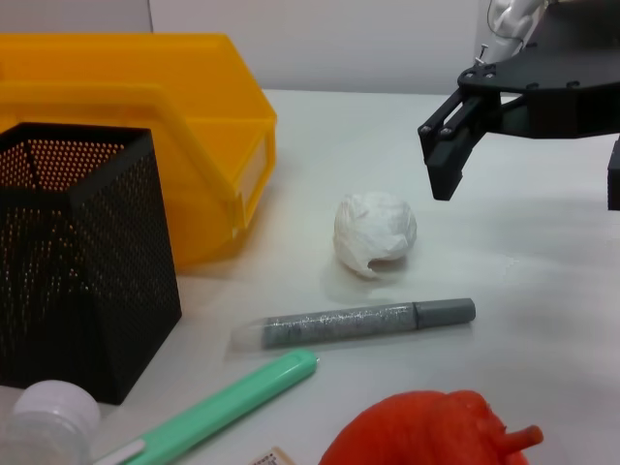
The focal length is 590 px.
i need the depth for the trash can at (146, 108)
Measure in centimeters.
31.5 cm
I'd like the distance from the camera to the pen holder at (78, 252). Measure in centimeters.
23.7 cm
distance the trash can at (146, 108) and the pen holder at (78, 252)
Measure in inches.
4.2 in
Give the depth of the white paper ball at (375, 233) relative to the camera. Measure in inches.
13.6 in
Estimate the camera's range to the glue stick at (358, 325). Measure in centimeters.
30.8 cm
